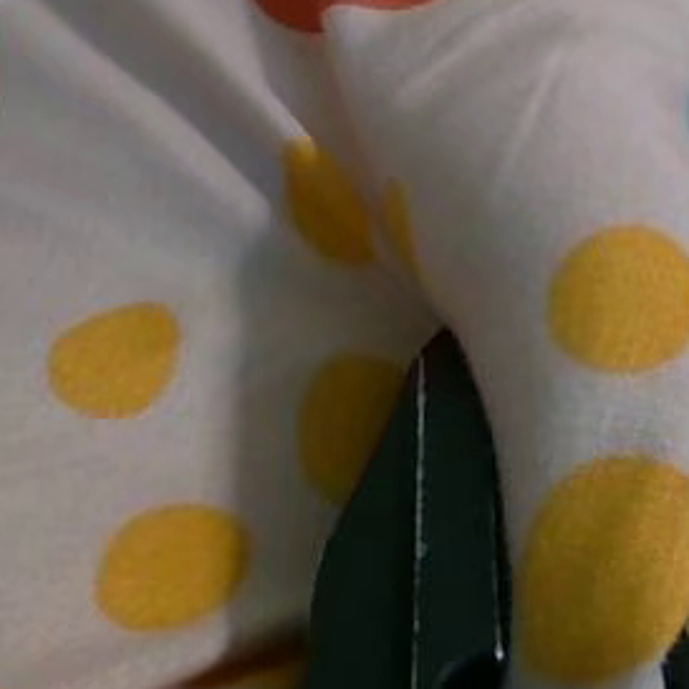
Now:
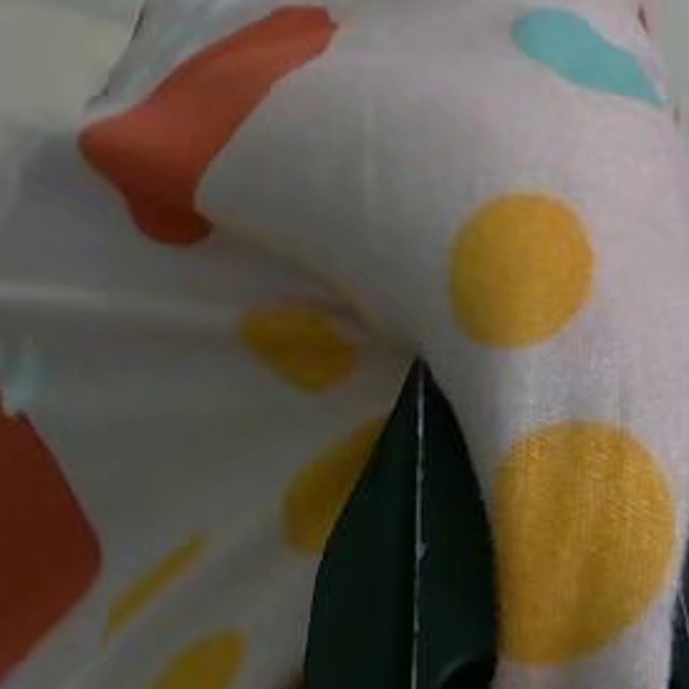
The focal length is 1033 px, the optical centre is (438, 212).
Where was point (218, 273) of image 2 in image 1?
moved
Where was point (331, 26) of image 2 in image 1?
moved
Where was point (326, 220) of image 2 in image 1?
moved
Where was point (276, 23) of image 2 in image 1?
moved
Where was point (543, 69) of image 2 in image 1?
moved
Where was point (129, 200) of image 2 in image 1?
moved
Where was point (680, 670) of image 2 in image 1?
on the gripper
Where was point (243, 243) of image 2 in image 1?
moved
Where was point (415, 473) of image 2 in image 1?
on the gripper
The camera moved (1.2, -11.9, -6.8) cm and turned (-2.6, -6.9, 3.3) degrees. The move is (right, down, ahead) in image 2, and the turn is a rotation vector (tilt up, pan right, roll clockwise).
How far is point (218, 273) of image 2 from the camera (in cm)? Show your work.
In image 1: it moved, so can't triangulate
Estimated depth: about 14.9 cm
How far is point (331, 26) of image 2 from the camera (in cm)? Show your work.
In image 1: it moved, so can't triangulate
Estimated depth: about 14.6 cm
